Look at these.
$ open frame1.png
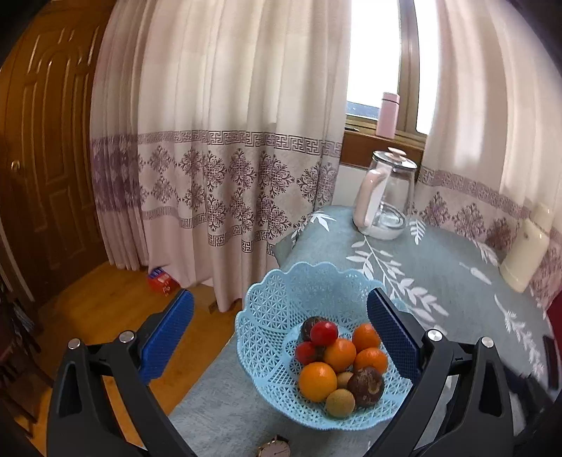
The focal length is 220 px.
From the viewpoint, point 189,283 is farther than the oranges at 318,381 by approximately 99.9 centimetres.
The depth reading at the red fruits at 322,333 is 20.2 centimetres.
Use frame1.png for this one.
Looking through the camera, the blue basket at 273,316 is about 24.8 centimetres away.
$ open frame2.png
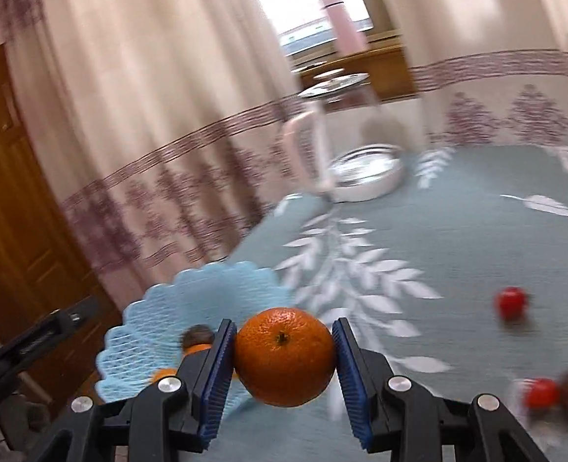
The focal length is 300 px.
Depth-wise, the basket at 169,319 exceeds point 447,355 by 13.5 centimetres.
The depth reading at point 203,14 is 58.8 centimetres.
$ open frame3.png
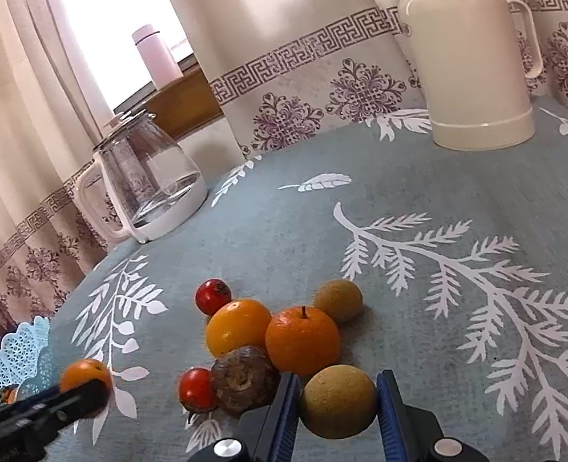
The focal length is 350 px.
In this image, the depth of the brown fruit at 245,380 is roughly 17.4 centimetres.
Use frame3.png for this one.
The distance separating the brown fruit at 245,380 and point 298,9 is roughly 59.0 centimetres.
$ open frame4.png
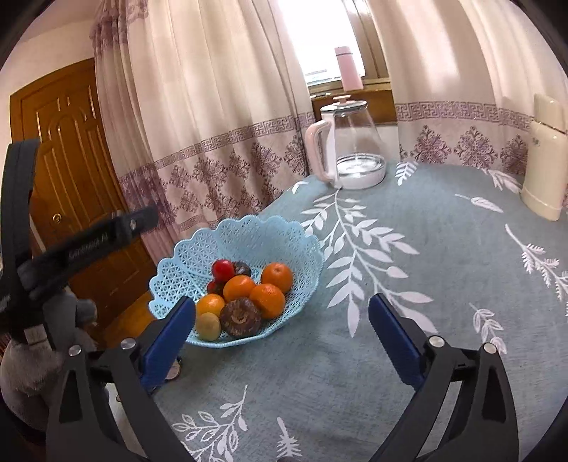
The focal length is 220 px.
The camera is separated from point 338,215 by 38.6 centimetres.
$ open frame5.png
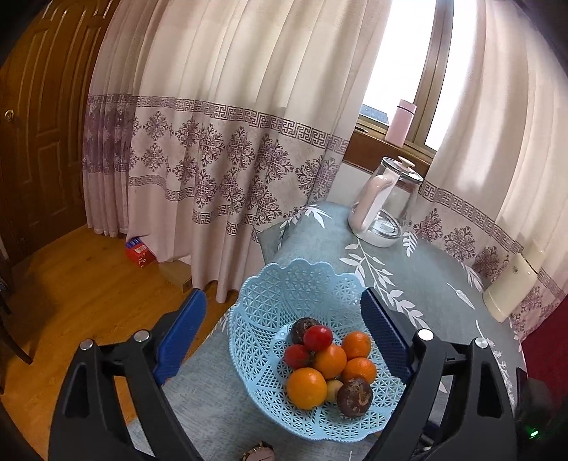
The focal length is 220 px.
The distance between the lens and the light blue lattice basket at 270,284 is 24.4 centimetres.
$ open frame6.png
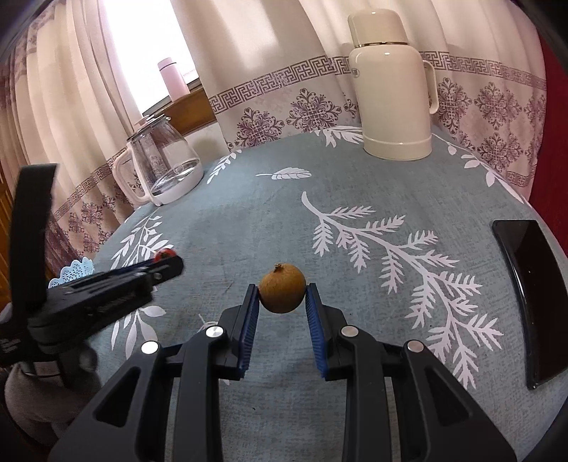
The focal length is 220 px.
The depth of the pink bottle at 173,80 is 49.2 centimetres.
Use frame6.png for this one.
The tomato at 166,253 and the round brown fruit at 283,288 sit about 12.8 centimetres from each other.
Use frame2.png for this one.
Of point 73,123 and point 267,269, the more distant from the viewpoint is point 73,123.
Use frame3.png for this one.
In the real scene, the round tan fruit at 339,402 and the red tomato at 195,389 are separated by 11.6 centimetres, point to point.
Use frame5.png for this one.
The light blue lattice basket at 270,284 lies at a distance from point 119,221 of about 136.5 centimetres.
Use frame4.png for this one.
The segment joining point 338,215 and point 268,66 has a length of 55.0 centimetres.
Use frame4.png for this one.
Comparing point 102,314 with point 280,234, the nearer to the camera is point 280,234.
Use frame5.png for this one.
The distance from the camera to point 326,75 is 51.0 centimetres.
